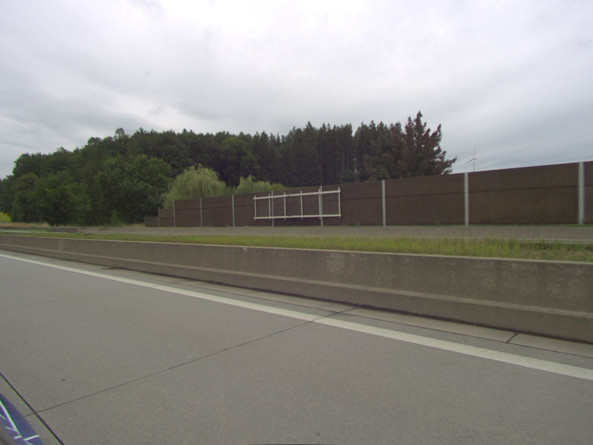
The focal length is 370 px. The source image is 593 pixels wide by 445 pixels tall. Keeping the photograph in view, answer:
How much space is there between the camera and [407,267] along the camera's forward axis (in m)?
6.25

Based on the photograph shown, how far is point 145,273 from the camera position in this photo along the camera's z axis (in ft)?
38.5

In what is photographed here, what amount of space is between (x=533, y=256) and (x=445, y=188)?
2101 cm

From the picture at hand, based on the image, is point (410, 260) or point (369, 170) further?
point (369, 170)

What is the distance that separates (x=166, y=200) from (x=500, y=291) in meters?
60.3

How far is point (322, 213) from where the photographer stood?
3194cm

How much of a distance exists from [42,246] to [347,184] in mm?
21047

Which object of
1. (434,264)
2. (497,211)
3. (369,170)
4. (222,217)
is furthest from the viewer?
(222,217)

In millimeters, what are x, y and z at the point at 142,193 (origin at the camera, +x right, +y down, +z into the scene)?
(-26803, -4926, 63974)

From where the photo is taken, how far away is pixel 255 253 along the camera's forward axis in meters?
8.70

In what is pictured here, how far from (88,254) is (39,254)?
6733 mm

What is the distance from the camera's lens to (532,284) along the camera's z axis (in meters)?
5.08

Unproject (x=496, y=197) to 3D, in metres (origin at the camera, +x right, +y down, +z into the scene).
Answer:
(12.49, -1.52, 23.13)

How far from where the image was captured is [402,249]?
664cm

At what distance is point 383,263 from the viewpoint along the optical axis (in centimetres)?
656

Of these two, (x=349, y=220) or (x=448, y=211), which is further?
(x=349, y=220)

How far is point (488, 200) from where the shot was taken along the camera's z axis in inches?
924

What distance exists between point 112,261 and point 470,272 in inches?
490

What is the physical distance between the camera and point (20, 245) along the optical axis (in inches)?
886

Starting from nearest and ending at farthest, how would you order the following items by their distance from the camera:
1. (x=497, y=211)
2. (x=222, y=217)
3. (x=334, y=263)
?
(x=334, y=263)
(x=497, y=211)
(x=222, y=217)

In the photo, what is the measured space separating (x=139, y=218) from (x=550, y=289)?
6776cm

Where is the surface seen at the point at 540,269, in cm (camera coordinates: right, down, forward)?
(329, 61, 501)
